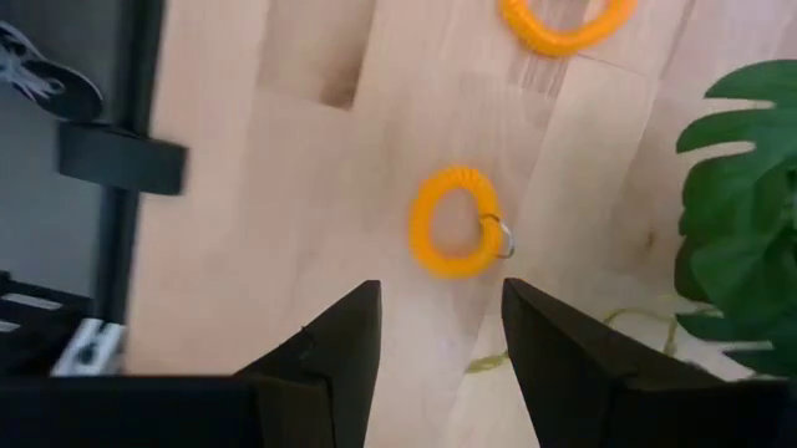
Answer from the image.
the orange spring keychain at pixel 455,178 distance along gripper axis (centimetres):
10.3
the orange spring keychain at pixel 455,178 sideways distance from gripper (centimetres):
right by 1.7
